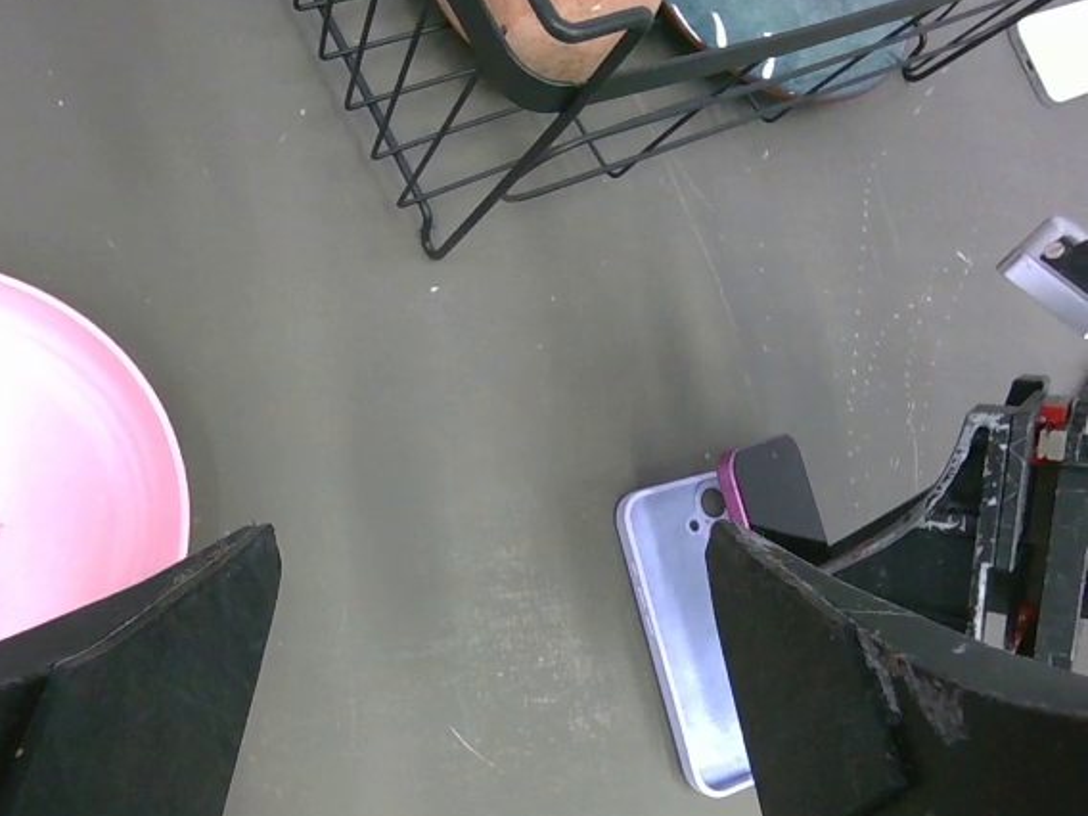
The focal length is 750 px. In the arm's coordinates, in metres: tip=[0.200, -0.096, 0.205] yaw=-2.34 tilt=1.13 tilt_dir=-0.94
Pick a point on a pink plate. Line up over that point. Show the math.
Pink plate: pixel (25, 495)
Going straight down, the gripper lands at: (348, 587)
Gap right in the image ≈ -0.127 m
Gap up in the image ≈ 0.032 m
Image right, in the arm's axes = (cos(yaw), sin(yaw)) = (cos(-2.34), sin(-2.34)) = (-0.696, -0.718)
Image up, in the arm's axes = (-sin(yaw), cos(yaw)) = (0.718, -0.696)
Move = gap right × image right + gap up × image up = -0.127 × (-0.696, -0.718) + 0.032 × (0.718, -0.696) = (0.111, 0.069) m
New position = tip + move = (0.200, -0.096) + (0.111, 0.069) = (0.311, -0.027) m
Length of the move = √(0.111² + 0.069²) = 0.131 m
Lined up before moving (within 0.02 m)? 0.131 ≥ 0.02, so no
